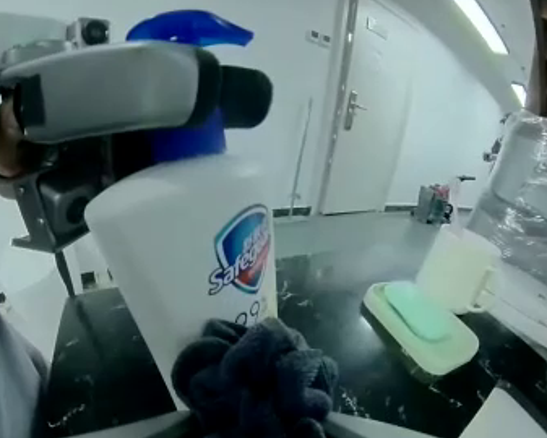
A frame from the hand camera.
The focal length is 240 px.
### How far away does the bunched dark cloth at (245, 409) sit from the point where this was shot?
6.9 centimeters

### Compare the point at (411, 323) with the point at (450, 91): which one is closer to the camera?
the point at (411, 323)

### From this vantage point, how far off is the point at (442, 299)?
25.9 centimeters

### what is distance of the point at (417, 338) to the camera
20.6 centimeters

